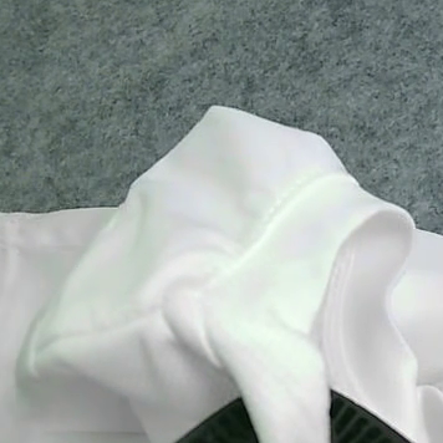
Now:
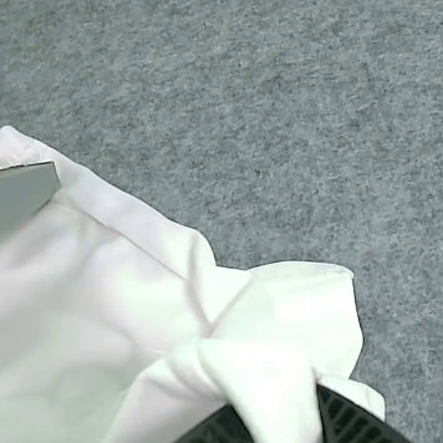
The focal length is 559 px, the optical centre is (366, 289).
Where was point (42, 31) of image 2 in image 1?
out of view
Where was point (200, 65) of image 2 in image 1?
out of view
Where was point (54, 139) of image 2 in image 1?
out of view
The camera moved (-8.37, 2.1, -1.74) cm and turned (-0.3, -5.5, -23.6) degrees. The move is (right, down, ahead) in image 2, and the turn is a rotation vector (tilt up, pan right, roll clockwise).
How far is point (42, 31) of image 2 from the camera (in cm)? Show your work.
In image 1: out of view, so can't triangulate
Depth by eye: about 31.6 cm
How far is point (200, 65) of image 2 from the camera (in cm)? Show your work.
In image 1: out of view, so can't triangulate
Depth by eye: about 29.5 cm
